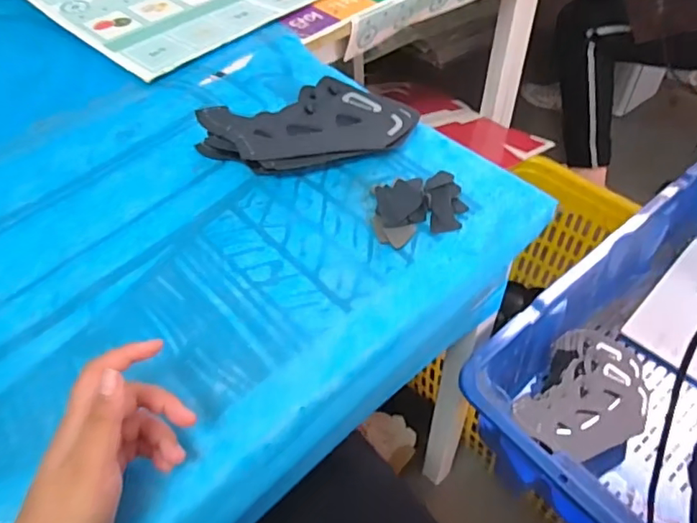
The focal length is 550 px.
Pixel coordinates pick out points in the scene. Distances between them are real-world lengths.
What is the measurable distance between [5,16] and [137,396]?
2.602 ft

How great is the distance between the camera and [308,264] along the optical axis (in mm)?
490

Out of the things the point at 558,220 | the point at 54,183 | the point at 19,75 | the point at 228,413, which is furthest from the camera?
the point at 558,220

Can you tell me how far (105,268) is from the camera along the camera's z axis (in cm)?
50.3

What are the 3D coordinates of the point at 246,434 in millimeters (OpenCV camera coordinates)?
(-73, 123, 390)

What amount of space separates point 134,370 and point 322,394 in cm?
14.5

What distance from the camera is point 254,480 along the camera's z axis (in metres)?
0.385

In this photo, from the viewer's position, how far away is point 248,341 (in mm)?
445

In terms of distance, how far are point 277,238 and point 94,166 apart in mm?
252

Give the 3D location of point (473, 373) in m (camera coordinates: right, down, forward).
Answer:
(0.143, 0.129, 0.631)

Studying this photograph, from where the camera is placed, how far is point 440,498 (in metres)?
1.100

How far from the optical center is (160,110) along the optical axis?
2.226 feet

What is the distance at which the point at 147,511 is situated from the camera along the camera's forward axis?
35.9cm

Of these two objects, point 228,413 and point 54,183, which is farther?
point 54,183

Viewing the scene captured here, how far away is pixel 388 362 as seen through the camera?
1.477ft

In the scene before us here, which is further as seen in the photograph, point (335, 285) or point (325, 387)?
point (335, 285)

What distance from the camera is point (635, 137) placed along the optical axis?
201.0 centimetres

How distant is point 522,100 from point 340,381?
189.5 centimetres

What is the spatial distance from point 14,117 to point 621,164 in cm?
199.2

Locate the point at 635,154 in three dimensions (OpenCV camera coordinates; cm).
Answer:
(106.1, -39.4, 202.7)

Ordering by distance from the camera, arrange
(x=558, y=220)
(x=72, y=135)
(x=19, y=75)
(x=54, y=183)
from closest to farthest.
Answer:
(x=54, y=183) → (x=72, y=135) → (x=19, y=75) → (x=558, y=220)

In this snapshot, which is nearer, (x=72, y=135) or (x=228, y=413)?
(x=228, y=413)

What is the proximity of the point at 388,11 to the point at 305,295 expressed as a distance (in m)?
0.578
